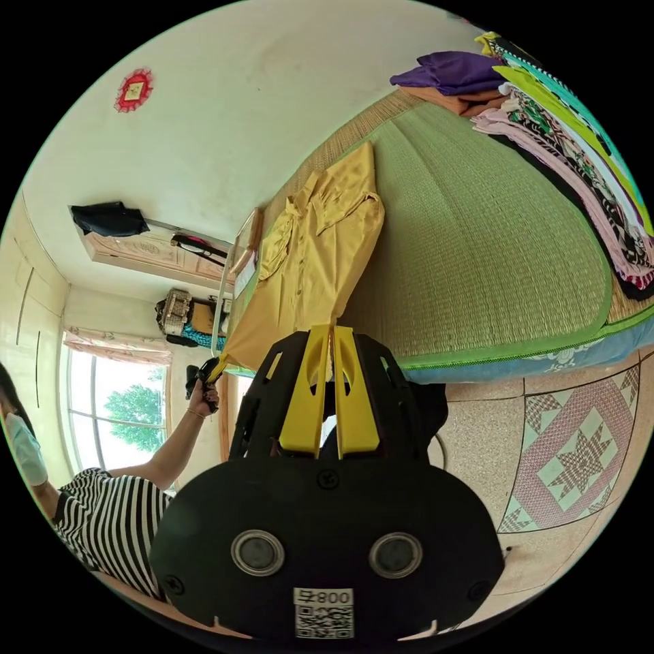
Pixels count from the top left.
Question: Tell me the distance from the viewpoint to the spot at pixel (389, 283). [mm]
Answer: 359

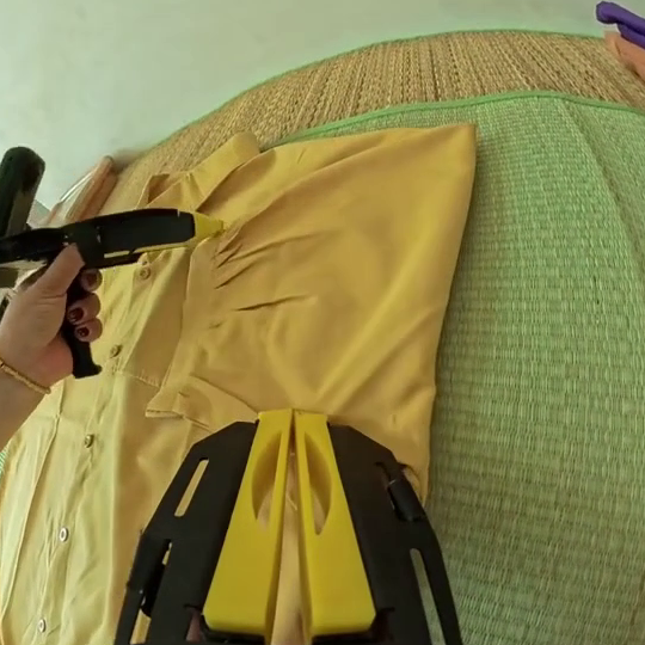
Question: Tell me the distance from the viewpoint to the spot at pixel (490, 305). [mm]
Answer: 200

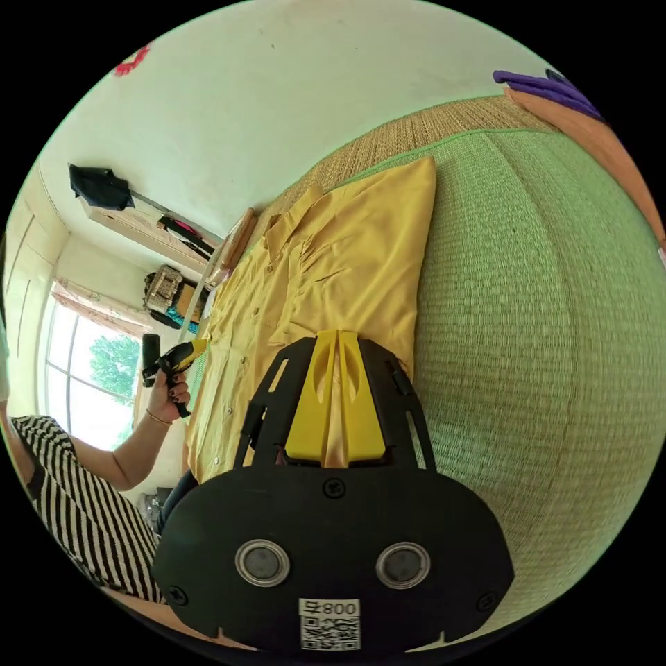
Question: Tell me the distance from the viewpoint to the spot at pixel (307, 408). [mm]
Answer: 73

